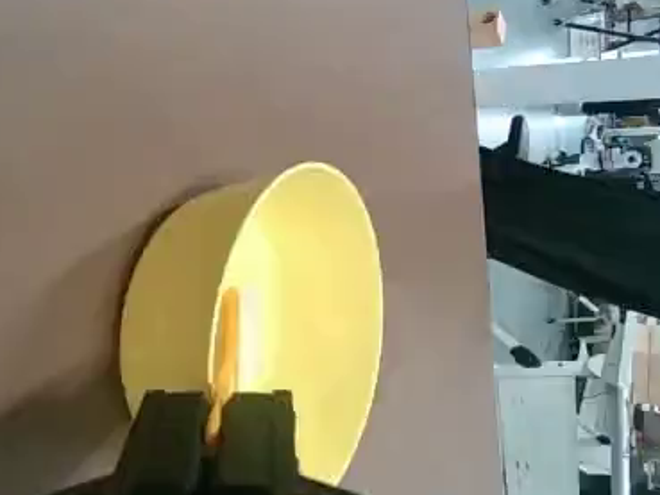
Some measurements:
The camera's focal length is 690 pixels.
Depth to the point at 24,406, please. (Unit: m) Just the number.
0.180
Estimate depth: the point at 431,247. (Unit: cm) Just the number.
48.2
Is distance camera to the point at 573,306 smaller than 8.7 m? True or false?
true
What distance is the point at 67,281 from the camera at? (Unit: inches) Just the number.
7.5
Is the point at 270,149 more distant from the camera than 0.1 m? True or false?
true
